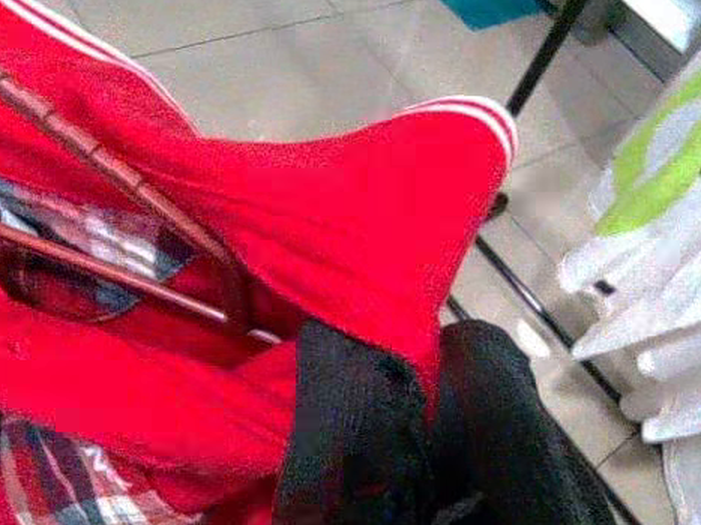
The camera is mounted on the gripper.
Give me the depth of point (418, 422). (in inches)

2.6 in.

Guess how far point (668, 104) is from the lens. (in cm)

76.2 cm.

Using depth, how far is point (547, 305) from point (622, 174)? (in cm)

31.4 cm.

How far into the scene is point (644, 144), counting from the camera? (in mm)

796 mm.

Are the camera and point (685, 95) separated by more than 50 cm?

Yes.

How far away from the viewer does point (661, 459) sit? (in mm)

953 mm.

